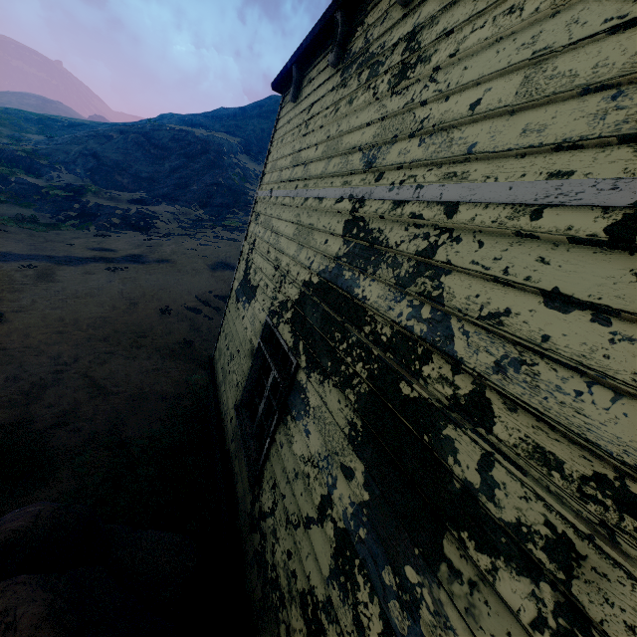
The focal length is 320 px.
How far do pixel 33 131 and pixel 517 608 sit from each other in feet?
185

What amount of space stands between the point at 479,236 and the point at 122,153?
36430mm

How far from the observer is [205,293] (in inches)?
524

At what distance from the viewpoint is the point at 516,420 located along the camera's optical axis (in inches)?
49.3

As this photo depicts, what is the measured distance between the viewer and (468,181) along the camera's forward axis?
1.68 m

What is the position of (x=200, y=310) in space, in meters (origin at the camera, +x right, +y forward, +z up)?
(-4.59, 12.41, 0.33)

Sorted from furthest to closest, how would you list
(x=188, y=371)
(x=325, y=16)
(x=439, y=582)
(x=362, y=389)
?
(x=188, y=371)
(x=325, y=16)
(x=362, y=389)
(x=439, y=582)

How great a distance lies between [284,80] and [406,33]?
14.0 ft

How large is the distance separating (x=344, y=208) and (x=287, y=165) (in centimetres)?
267

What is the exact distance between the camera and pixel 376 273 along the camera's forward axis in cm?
227

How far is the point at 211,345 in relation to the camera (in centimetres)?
1093

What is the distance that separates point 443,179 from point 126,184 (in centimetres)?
3378

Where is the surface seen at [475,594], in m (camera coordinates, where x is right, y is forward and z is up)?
(0.62, 1.25, -1.08)

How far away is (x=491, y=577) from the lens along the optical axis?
1202 mm

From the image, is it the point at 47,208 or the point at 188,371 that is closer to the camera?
the point at 188,371

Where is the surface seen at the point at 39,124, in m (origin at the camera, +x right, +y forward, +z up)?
(-35.20, 40.16, 24.41)

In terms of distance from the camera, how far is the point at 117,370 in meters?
7.85

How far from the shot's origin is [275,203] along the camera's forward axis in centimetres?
527

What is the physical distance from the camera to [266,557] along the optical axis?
9.69 feet

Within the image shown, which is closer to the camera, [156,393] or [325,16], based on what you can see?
[325,16]

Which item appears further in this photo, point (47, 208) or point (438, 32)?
point (47, 208)

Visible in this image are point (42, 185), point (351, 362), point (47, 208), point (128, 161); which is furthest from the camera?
point (128, 161)

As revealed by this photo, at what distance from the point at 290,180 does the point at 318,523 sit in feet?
14.2
